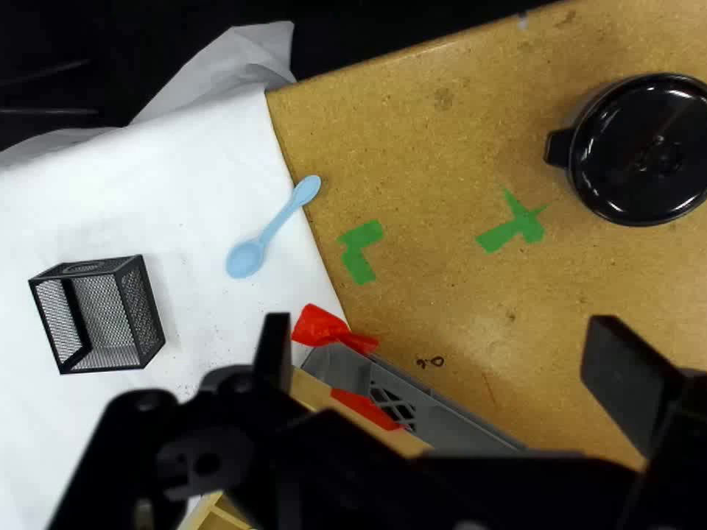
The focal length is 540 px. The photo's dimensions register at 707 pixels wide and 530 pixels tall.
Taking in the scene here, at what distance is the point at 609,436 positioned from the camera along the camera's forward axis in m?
0.615

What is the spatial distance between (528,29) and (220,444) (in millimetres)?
487

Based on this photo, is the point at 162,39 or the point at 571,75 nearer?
the point at 571,75

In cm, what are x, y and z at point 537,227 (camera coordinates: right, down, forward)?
(18.4, -3.7, 54.6)

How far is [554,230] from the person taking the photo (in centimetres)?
54.6

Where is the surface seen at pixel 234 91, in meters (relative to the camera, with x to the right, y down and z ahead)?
(-0.122, -0.178, 0.554)

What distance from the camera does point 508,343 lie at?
59.2cm

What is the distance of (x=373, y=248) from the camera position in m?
0.570

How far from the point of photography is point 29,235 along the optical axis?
1.986ft

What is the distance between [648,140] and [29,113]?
139.7 cm

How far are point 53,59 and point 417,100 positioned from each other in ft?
3.763

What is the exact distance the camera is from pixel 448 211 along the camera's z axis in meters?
0.549

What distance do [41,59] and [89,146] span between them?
0.936 metres

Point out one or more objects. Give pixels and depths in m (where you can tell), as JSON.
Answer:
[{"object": "black mesh box", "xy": [96, 316]}, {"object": "white cloth", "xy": [201, 162], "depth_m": 0.556}, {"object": "lid", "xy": [649, 132], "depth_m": 0.436}]

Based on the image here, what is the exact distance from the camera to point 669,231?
53.5cm

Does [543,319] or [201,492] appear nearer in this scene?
[201,492]

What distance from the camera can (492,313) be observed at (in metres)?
0.582

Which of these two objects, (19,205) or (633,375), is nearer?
(633,375)
